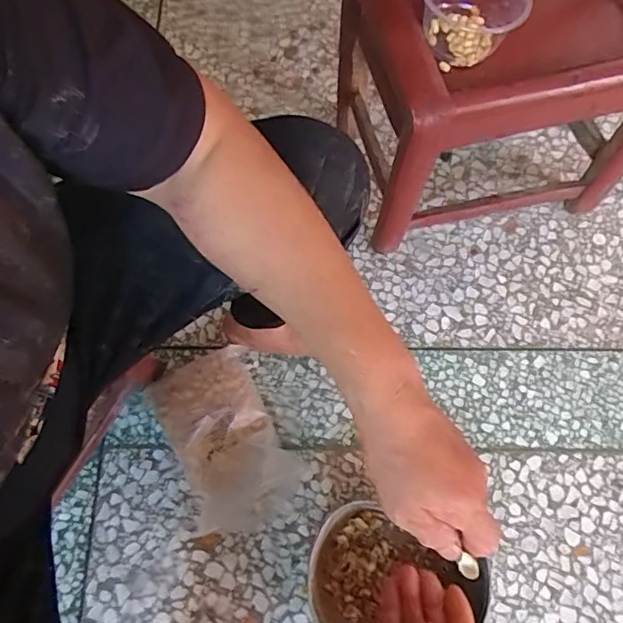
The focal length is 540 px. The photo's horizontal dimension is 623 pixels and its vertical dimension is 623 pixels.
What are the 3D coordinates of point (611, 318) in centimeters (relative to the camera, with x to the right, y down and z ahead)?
(46.0, 1.1, 82.0)

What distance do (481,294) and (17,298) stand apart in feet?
2.274

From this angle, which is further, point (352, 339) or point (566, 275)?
point (566, 275)

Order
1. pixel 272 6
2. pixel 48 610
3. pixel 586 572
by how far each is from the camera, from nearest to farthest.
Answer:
1. pixel 48 610
2. pixel 586 572
3. pixel 272 6

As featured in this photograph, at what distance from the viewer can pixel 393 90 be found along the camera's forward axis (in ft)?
2.005

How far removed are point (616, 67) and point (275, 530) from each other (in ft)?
2.294

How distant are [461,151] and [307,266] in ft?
2.256

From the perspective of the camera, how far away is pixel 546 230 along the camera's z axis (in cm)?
87.5

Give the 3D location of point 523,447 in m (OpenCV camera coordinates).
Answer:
(0.300, 0.193, 0.761)

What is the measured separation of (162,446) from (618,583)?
0.635 meters

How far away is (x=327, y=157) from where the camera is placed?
39.9 centimetres

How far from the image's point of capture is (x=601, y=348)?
2.651 feet

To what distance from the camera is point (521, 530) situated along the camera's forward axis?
0.724 metres

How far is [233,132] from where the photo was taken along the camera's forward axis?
0.341 meters

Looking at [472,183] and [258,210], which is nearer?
[258,210]

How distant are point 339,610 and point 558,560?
29.6 cm

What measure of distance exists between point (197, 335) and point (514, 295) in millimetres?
495

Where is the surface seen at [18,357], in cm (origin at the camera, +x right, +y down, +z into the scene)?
(-16.5, 2.6, 30.5)

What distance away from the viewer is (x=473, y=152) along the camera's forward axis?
930 millimetres

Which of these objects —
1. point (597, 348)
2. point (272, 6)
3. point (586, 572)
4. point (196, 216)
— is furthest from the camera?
point (272, 6)

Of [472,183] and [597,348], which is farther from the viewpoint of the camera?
[472,183]

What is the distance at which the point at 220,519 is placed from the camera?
2.395 ft

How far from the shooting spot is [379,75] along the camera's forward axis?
650mm
